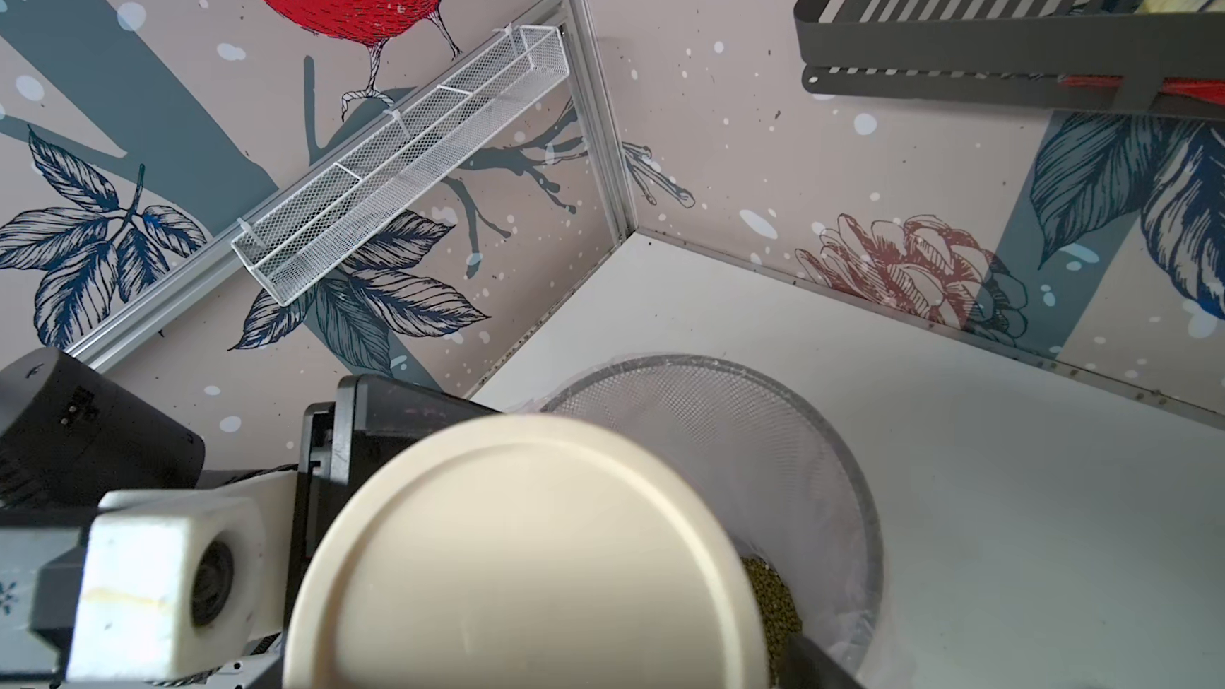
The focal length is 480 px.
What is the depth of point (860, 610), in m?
0.227
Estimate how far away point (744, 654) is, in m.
0.080
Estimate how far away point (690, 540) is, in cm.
8.2
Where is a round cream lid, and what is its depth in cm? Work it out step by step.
Location: (527, 644)
Edges: (292, 616), (758, 616)
Size in pixels = 758 - 292 = 466 px
Actual size ≈ 8.0 cm
Depth = focal length × actual size / size in pixels = 480 × 8.0 / 466 = 8.2 cm
